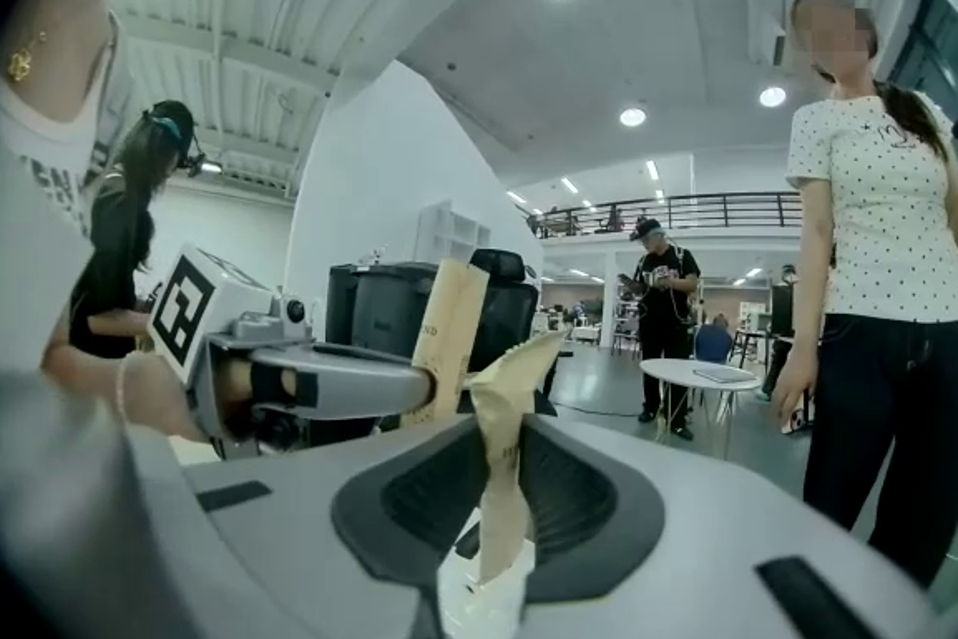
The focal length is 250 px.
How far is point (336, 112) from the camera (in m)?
1.154
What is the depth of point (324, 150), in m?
1.152
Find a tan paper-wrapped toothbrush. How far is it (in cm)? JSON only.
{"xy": [457, 294], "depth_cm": 14.9}
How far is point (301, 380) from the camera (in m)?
0.099
